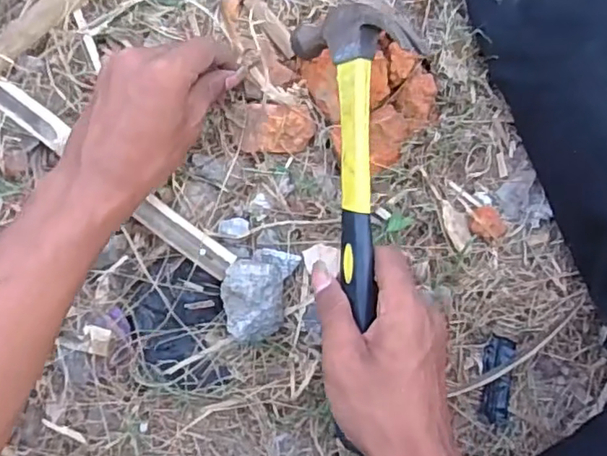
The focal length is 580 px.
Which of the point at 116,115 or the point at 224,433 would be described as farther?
the point at 224,433

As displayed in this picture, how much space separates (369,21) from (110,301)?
0.27 meters

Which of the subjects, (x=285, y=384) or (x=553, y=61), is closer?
(x=553, y=61)

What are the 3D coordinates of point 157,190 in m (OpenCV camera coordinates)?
(-0.108, -0.028, 0.434)

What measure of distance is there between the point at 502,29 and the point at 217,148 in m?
0.22

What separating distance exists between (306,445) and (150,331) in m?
0.14

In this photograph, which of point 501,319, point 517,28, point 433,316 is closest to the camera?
point 433,316

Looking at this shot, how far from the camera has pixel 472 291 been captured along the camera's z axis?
0.41 metres

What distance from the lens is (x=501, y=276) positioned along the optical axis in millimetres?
410

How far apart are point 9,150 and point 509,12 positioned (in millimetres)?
362

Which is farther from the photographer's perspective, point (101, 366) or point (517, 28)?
point (101, 366)

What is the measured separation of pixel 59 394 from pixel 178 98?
0.806ft

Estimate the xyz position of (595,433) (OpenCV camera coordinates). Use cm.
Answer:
(16.7, 11.7, 33.3)

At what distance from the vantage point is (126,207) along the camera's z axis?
1.145ft

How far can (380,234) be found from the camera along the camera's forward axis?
40.8cm

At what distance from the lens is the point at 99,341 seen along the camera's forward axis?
42.5 centimetres

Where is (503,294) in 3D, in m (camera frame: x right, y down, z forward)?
(0.142, 0.047, 0.408)

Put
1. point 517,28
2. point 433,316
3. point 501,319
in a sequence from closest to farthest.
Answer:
1. point 433,316
2. point 517,28
3. point 501,319

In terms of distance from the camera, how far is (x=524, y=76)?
0.37 meters

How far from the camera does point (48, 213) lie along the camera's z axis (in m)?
0.32

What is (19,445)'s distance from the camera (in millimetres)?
442

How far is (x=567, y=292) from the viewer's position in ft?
1.32

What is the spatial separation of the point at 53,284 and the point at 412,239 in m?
0.23
